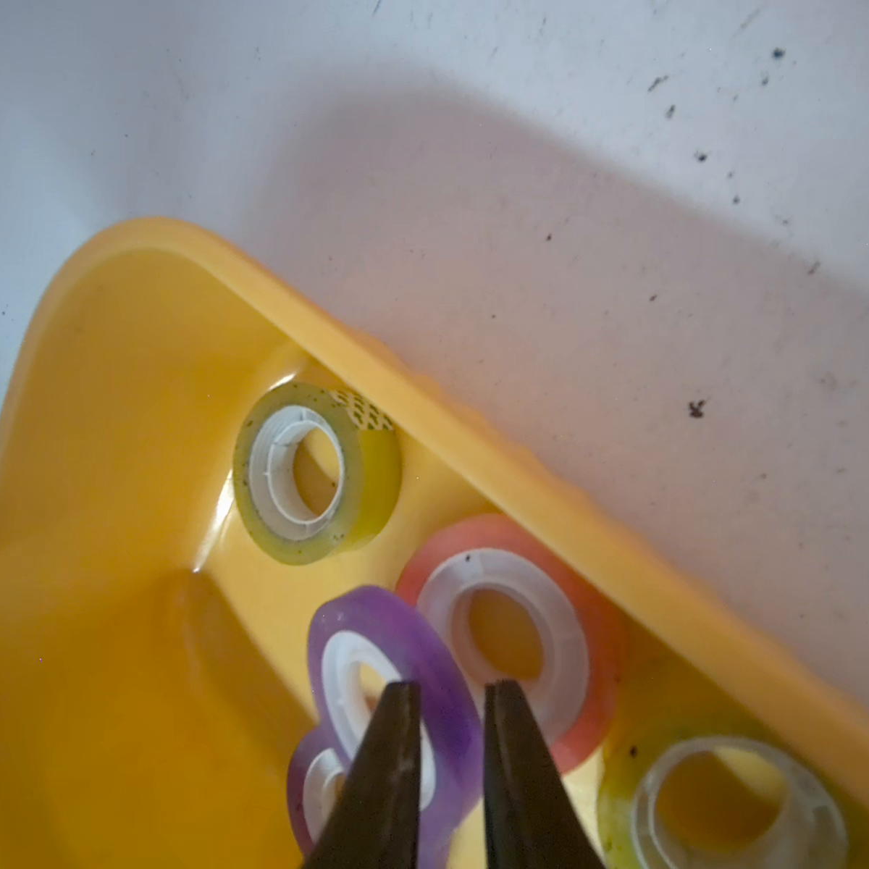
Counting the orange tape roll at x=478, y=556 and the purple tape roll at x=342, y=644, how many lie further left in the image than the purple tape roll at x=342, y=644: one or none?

none

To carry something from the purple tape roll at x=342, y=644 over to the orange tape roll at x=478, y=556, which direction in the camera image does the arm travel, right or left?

right

